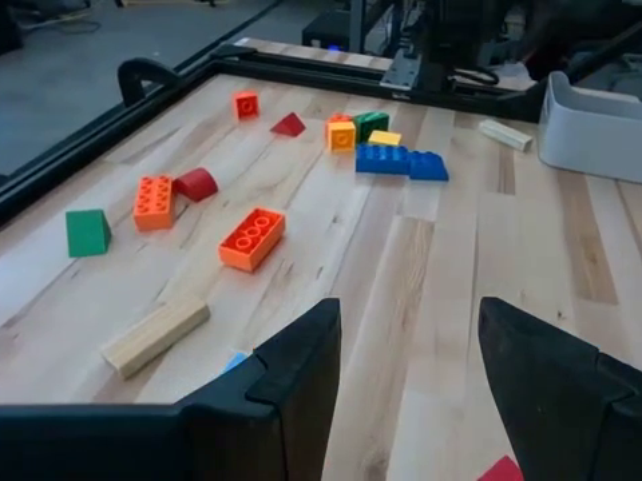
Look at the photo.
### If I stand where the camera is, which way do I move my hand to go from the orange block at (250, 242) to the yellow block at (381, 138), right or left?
right

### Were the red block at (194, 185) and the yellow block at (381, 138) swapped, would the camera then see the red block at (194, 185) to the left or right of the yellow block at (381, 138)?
right

